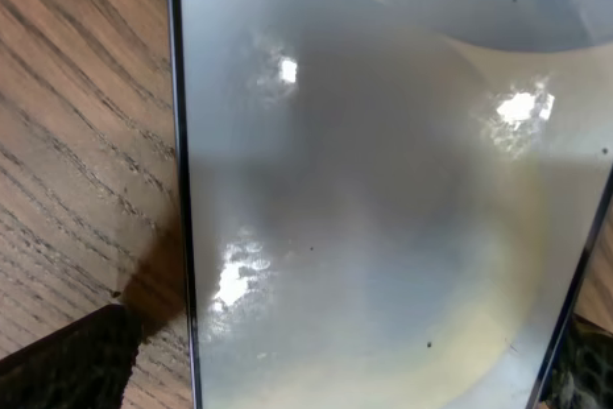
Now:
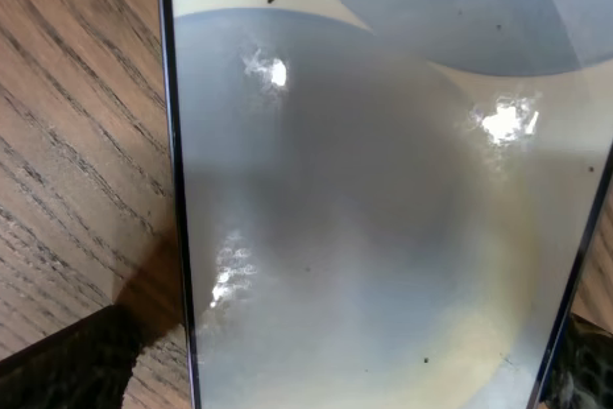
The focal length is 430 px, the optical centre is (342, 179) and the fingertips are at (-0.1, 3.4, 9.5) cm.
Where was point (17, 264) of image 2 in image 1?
[3, 248]
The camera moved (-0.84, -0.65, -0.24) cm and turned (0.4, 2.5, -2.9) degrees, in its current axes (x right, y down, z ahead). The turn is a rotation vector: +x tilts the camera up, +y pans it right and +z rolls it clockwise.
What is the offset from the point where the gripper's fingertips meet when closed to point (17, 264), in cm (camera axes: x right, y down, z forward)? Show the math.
Match in image 1: (3, 248)
Lens distortion: small
With the camera's turn undone = (3, 248) rotated by (-0.4, -2.5, 2.9) degrees = (-32, 235)
Disparity in x = -32 − 17 = -49 px
Pixels from centre = -32 − 342 = -374 px
Depth = (focal length × move right − pixels from centre × move ahead) / disparity = (430 × (-0.84) − (-374) × (-0.24)) / (-49) = (-361.2 − 89.76) / (-49) = -450.96 / (-49) = 9.2 cm
Right of the camera ≈ -7.1 cm
Down from the camera ≈ 1.9 cm
From the fingertips = (right, down, depth) − fingertips = (-7.1, 1.9, 9.2) − (-0.1, 3.4, 9.5) = (-7.0, -1.5, -0.3) cm
Between the fingers? no
